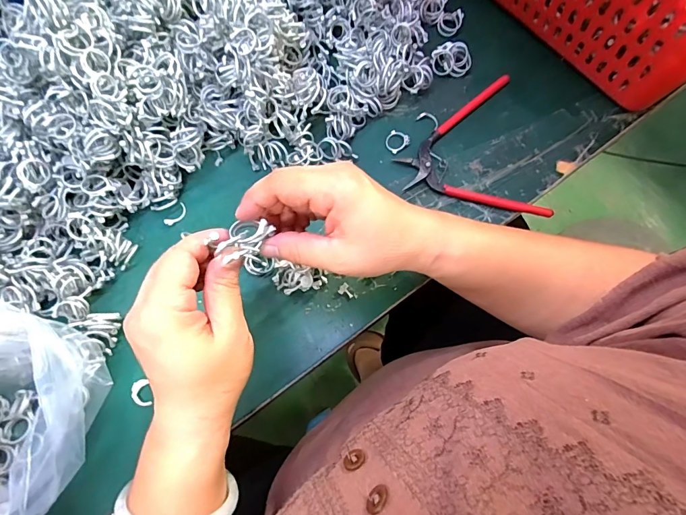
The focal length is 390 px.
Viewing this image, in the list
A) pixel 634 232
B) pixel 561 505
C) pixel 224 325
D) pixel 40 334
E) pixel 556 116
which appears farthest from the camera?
pixel 634 232

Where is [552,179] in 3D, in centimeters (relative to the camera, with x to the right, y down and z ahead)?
(19.9, -7.4, 37.0)

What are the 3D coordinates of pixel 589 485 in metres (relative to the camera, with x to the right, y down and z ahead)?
(0.091, 0.084, 0.142)

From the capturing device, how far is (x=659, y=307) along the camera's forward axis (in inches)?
9.48

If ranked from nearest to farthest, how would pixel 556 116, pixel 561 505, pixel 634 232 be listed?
1. pixel 561 505
2. pixel 556 116
3. pixel 634 232

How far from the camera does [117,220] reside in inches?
14.83

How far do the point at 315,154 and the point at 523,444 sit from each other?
0.30 meters

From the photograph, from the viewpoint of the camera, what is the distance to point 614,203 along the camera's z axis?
3.674ft

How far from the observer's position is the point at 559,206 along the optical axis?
3.649ft

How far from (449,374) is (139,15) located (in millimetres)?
388

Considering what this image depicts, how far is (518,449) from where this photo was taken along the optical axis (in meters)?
0.17

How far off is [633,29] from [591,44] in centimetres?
4.3

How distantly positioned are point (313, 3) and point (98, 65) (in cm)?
21.4

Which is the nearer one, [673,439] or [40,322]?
[673,439]

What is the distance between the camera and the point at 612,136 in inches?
15.08

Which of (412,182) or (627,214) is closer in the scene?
(412,182)

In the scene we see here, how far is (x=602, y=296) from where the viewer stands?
259 millimetres

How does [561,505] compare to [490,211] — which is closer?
[561,505]

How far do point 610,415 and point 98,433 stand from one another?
36.7 cm

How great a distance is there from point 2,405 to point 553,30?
0.61 meters

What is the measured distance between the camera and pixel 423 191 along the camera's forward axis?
1.219 ft

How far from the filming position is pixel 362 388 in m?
0.39

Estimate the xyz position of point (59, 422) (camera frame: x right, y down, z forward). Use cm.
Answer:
(-20.3, 11.8, 27.8)
